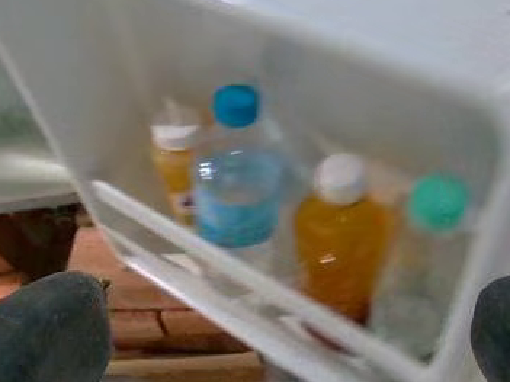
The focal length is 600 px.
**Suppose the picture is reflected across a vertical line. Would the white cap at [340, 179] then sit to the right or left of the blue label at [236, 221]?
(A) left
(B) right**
(A) left

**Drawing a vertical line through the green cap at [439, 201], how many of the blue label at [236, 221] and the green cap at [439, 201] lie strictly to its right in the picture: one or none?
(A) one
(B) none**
(B) none

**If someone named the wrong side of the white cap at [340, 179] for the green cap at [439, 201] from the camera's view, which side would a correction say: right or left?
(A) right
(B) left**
(A) right

